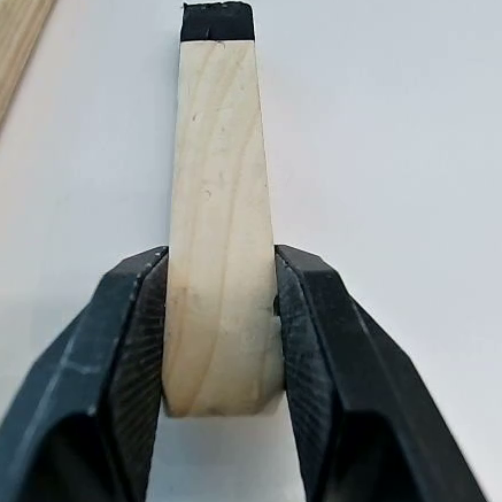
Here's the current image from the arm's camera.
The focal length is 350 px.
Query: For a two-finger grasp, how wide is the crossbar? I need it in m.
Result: Approx. 0.028 m.
